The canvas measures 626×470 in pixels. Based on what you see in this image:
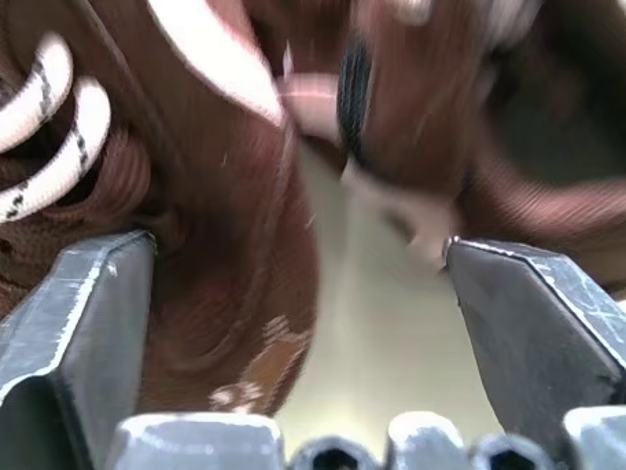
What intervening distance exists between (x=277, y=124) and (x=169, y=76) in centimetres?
2.1

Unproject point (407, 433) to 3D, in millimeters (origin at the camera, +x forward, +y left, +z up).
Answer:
(60, -10, -21)

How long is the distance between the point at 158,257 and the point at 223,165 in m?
0.024

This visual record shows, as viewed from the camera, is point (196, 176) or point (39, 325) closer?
point (39, 325)

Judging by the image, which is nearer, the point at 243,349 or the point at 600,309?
the point at 600,309

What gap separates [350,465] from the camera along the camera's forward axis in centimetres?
5.7

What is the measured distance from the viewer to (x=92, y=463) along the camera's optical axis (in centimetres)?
6.4

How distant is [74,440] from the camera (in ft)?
0.201

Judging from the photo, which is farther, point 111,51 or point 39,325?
point 111,51

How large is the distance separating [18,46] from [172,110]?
2.7 cm

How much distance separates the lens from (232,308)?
112mm

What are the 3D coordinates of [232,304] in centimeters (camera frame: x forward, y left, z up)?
(11.1, 1.7, -1.4)

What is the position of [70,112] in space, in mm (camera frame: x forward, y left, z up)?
(88, 41, 21)

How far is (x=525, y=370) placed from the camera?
82 mm

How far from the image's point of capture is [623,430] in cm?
5.7

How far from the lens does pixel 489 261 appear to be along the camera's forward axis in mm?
91

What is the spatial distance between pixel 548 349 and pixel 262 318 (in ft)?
0.187

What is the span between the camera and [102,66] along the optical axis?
0.285 feet

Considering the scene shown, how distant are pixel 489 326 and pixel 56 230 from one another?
0.078 metres

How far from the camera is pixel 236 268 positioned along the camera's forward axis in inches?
4.26

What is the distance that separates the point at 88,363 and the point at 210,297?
0.048 meters
